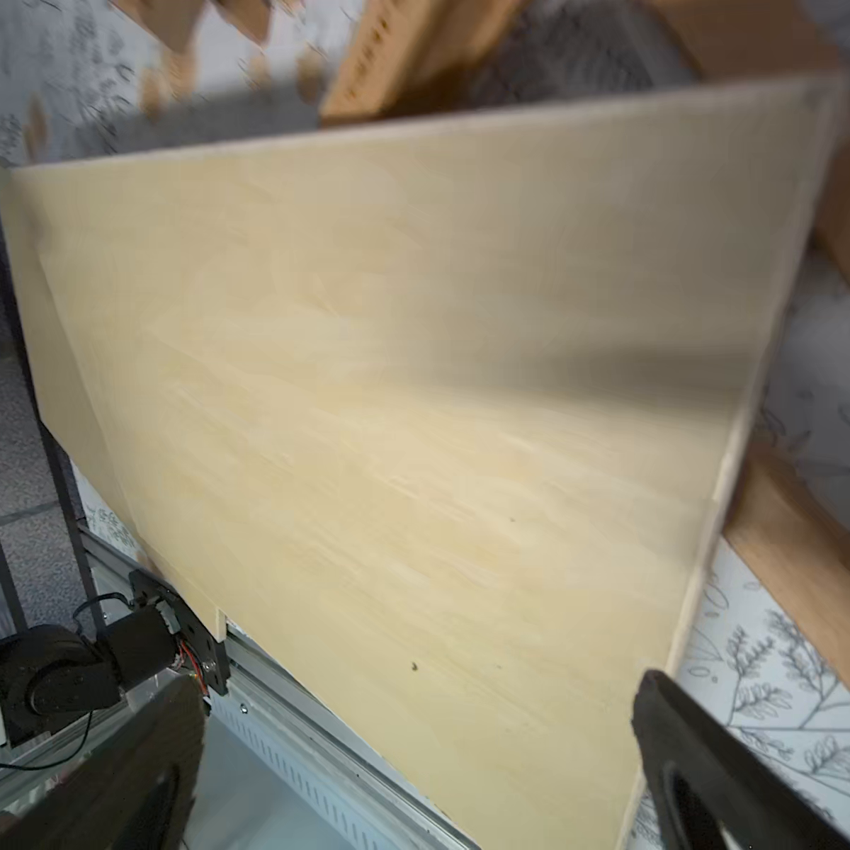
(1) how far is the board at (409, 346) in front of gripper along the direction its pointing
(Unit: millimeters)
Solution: 87 mm in the pointing direction.
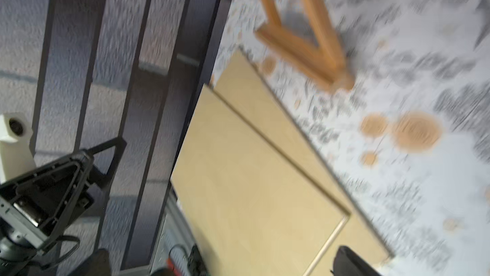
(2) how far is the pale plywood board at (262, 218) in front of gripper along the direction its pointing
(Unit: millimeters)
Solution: 225 mm in the pointing direction.
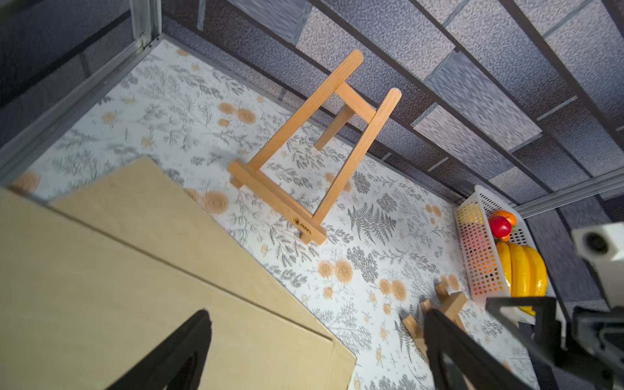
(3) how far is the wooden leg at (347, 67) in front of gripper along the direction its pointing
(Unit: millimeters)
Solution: 269 mm in the pointing direction.
